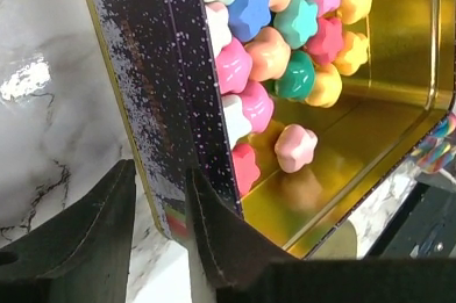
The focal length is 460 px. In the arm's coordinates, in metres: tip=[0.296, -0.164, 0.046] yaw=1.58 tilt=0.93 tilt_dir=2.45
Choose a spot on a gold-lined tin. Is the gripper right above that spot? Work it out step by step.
Gold-lined tin: at (147, 12)
Going straight down, the gripper lands at: (106, 158)
Error right in the picture ≈ -0.007 m (as if seen from straight overhead; perspective puts the point's pixel right of the landing spot)
Error up in the picture ≈ 0.053 m
Picture right, in the arm's axes = (cos(yaw), sin(yaw)) = (cos(1.58), sin(1.58)) = (-0.009, 1.000)
Picture up, in the arm's axes = (-sin(yaw), cos(yaw)) = (-1.000, -0.009)
Move = error right × picture right + error up × picture up = -0.007 × (-0.009, 1.000) + 0.053 × (-1.000, -0.009) = (-0.053, -0.007) m
Goal = tip + move = (0.296, -0.164) + (-0.053, -0.007) = (0.243, -0.171) m
Distance to move = √((-0.053)² + (-0.007)²) = 0.053 m
Lined up (within 0.02 m)? 0.053 ≥ 0.02, so no
